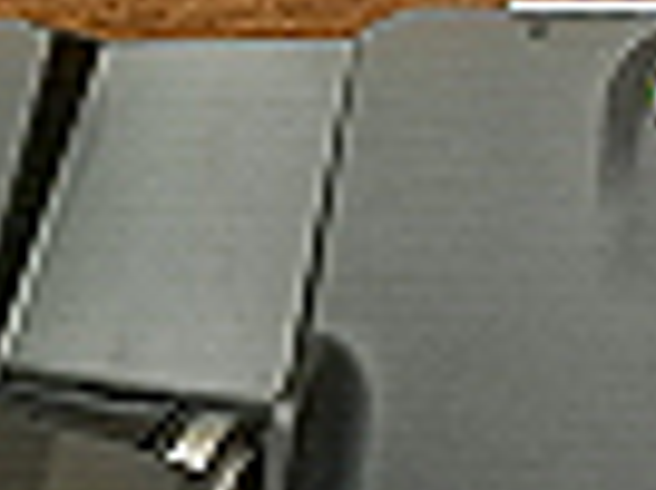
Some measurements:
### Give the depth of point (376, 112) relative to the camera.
18.6 inches

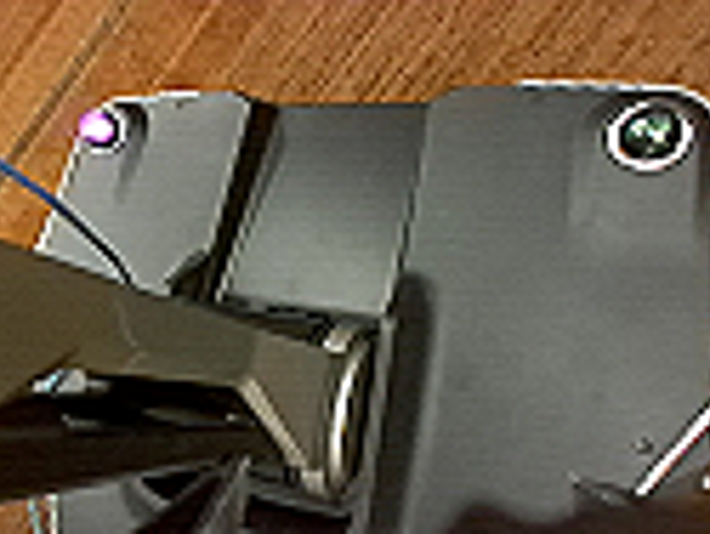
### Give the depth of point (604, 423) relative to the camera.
14.5 inches

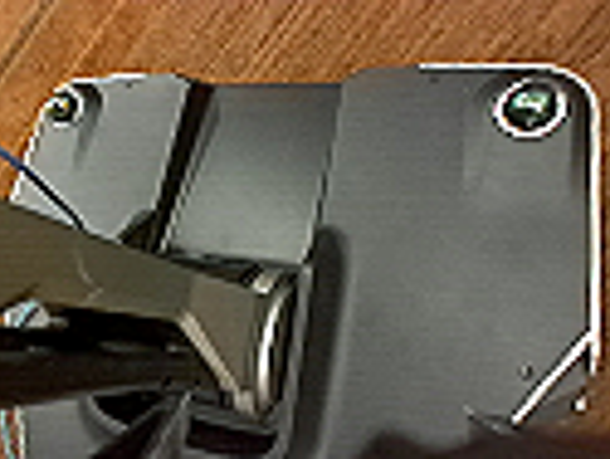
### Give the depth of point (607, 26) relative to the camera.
26.2 inches

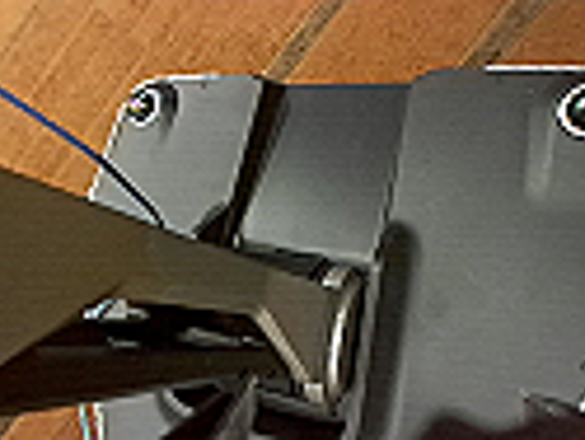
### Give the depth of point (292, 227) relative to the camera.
19.5 inches

